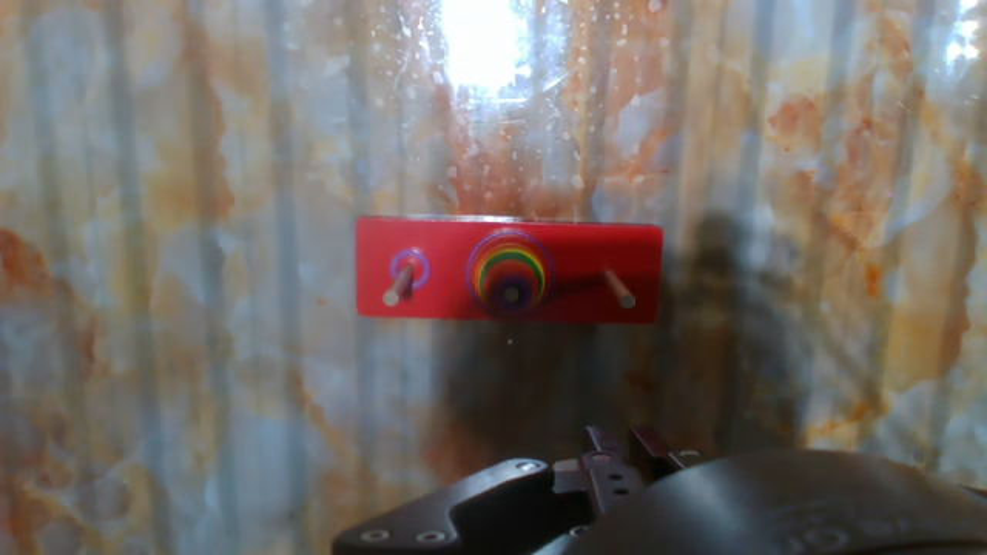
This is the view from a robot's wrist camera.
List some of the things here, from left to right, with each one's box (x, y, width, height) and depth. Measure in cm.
1. red peg board: [356, 217, 307, 107]; 40.8 cm
2. colorful stacking ring: [467, 230, 84, 84]; 35.9 cm

